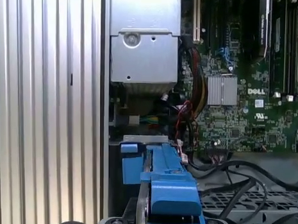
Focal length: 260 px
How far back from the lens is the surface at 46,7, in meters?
0.402 meters

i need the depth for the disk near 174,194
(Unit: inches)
4.0 inches

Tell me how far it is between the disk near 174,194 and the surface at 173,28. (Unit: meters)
0.179 meters

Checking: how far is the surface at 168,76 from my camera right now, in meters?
0.240 meters

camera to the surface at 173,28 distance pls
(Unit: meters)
0.242 meters

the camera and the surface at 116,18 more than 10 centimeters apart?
yes

